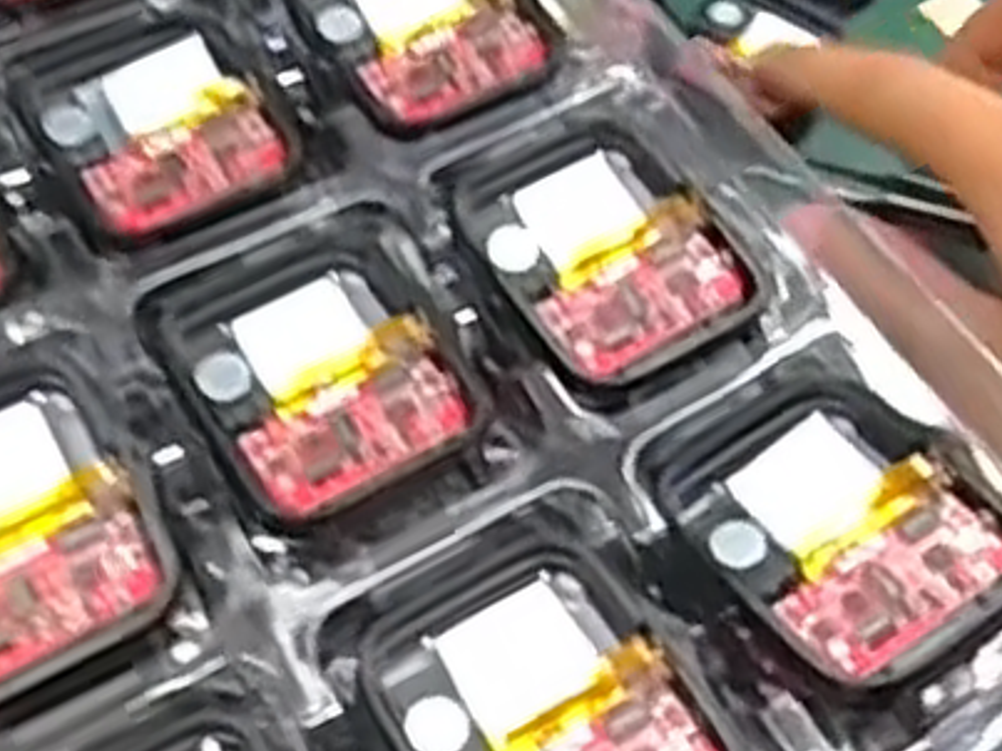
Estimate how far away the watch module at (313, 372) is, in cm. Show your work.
Opposite edges: (258, 249), (381, 493)
True size ≈ 3.9 cm
Size in pixels = √((381 − 258)² + (493 − 249)²) = 273 px
Focal length ≈ 1590 px
Depth = focal length × true size / size in pixels = 1590 × 3.9 / 273 = 22.7 cm
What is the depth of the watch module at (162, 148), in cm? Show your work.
Opposite edges: (55, 176), (265, 88)
True size ≈ 3.7 cm
Size in pixels = √((265 − 55)² + (176 − 88)²) = 228 px
Depth = focal length × true size / size in pixels = 1590 × 3.7 / 228 = 25.8 cm
